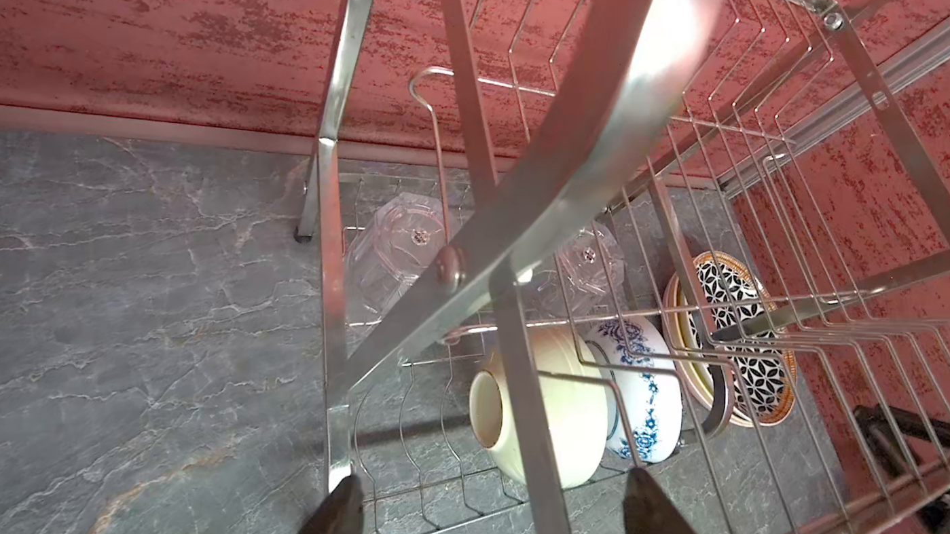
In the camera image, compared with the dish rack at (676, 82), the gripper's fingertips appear lower.
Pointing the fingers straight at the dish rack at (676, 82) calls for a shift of 3.1 centimetres to the right and 7.5 centimetres up.
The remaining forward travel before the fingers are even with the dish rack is 1.5 centimetres.
